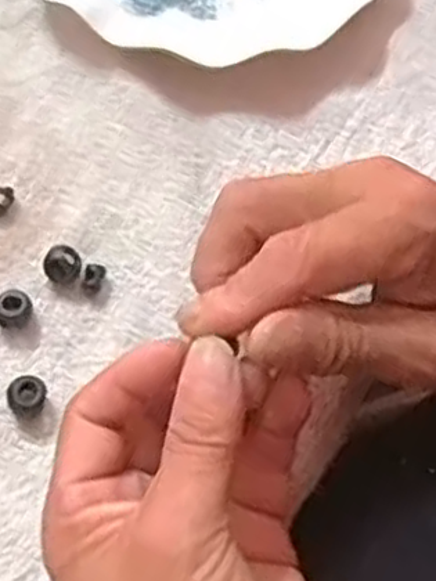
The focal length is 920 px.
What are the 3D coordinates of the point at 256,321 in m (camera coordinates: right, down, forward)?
(0.012, 0.009, 0.298)

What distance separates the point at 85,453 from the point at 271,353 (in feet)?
0.230

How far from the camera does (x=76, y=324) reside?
380mm

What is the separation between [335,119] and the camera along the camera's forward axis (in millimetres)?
432

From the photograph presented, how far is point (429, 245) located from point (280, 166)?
0.462 ft

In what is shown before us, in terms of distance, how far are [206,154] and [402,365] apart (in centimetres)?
15.1

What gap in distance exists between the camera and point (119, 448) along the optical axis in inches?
12.39

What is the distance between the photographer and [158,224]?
0.399 meters

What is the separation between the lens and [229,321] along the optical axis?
0.301m

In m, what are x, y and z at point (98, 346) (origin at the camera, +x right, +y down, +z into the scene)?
(-0.048, 0.022, 0.377)

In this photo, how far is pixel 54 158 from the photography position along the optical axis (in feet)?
1.339

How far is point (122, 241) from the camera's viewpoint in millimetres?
395

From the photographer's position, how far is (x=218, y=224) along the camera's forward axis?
310 millimetres

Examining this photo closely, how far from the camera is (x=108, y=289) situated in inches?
15.20

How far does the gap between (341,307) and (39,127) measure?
18.0 cm

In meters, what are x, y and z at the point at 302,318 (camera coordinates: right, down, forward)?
(0.026, 0.008, 0.298)

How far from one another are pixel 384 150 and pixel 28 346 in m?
0.186
